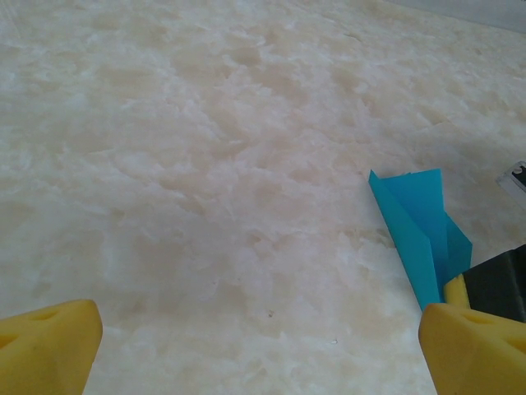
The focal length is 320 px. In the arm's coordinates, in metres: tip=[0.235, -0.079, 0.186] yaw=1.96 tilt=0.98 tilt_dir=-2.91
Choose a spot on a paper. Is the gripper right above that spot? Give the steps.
Paper: at (430, 267)
Spot straight below the gripper: (205, 355)
Error right in the image ~ 0.179 m
Error up in the image ~ 0.068 m
Image right, in the arm's axes = (cos(yaw), sin(yaw)) = (cos(1.96), sin(1.96)) = (-0.379, 0.925)
Image up, in the arm's axes = (-sin(yaw), cos(yaw)) = (-0.925, -0.379)
Move = error right * image right + error up * image up = 0.179 * (-0.379, 0.925) + 0.068 * (-0.925, -0.379) = (-0.131, 0.140) m
Goal = tip + move = (0.235, -0.079) + (-0.131, 0.140) = (0.104, 0.061) m
Length of the move = sqrt((-0.131)**2 + 0.140**2) = 0.192 m
Lined up (within 0.02 m)? 0.192 >= 0.02, so no
